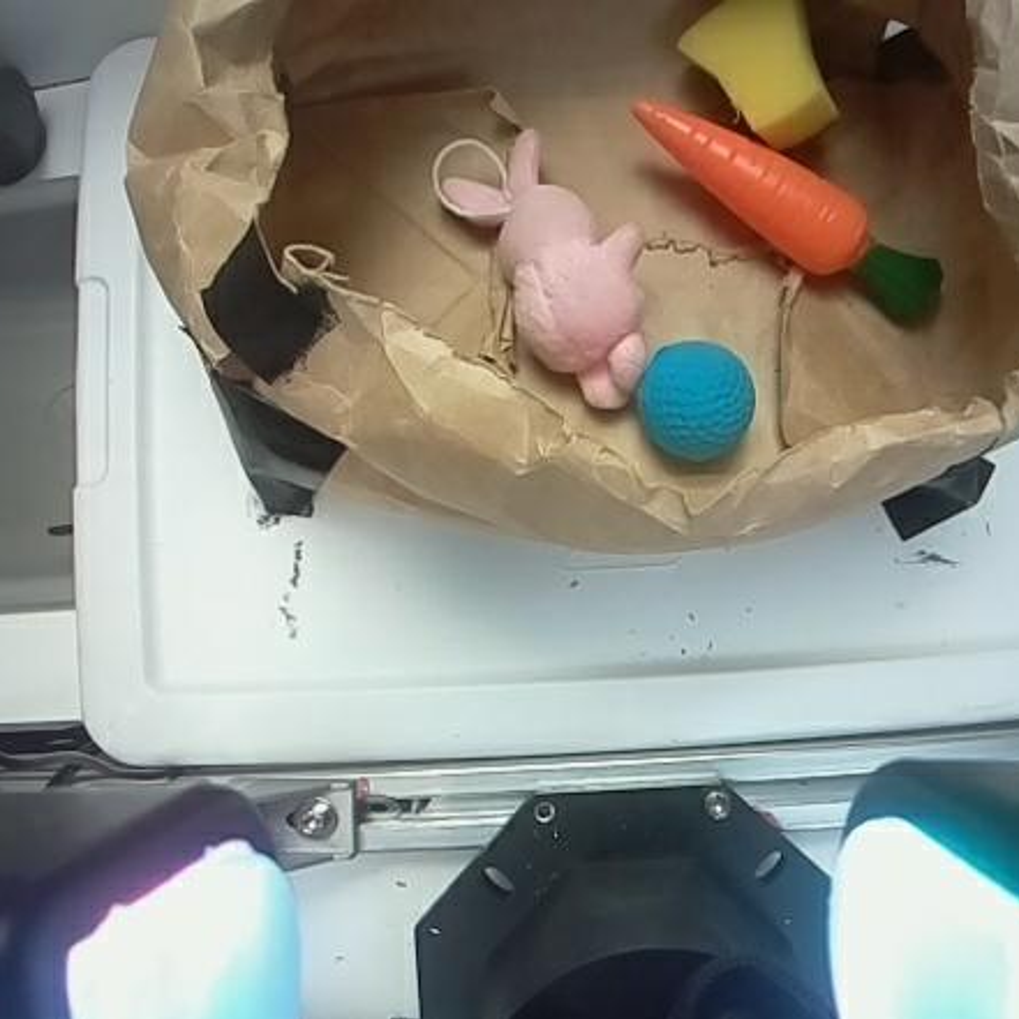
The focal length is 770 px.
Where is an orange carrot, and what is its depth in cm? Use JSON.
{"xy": [789, 206], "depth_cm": 26.3}
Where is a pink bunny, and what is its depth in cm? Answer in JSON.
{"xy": [578, 299], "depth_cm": 25.4}
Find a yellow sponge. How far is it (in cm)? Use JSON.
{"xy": [752, 45], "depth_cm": 25.4}
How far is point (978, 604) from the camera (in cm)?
28.5
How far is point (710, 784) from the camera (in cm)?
28.0
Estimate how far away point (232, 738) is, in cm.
28.5
